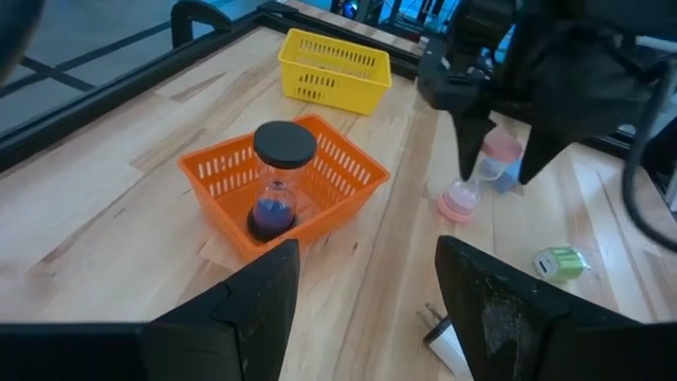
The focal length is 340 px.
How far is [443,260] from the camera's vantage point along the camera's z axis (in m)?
0.101

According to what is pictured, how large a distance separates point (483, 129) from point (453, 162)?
184mm

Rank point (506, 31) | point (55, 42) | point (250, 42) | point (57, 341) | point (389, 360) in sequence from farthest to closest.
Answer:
point (55, 42) > point (250, 42) > point (506, 31) > point (389, 360) > point (57, 341)

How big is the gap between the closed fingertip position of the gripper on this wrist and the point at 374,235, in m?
0.233

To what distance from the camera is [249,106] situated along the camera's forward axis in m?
0.445

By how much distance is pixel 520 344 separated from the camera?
6.6cm

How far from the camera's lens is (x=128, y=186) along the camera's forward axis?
313 millimetres

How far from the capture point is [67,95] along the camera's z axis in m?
1.612

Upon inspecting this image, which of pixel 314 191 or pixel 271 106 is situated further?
pixel 271 106

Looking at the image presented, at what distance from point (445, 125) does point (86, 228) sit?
1.521ft

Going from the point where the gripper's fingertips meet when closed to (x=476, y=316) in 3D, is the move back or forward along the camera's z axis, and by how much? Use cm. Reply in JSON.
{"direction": "back", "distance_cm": 2.8}

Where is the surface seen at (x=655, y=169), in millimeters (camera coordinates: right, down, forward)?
(527, -40, 568)

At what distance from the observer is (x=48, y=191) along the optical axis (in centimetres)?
29.1

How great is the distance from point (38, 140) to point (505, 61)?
418 mm

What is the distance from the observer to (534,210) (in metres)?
0.426

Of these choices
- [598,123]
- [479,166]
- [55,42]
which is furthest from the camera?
[55,42]

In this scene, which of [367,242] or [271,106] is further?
[271,106]

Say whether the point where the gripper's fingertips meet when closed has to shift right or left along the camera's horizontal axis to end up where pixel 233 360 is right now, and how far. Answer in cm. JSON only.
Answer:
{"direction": "left", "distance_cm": 2.8}

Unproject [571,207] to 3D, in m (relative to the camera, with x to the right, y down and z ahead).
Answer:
(0.305, 0.018, 0.448)

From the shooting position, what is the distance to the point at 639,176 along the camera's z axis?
554mm

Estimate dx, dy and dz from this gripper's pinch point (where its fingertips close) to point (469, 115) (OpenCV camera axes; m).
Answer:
(0.091, -0.081, 0.160)

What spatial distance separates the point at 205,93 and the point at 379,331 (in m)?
0.358

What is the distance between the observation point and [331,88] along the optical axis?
459 millimetres

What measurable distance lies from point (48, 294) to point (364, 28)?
70.0 cm

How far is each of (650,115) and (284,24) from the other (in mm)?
573

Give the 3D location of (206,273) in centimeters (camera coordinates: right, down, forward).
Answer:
(-10.7, 6.4, 27.3)

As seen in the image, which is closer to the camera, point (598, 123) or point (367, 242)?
point (598, 123)
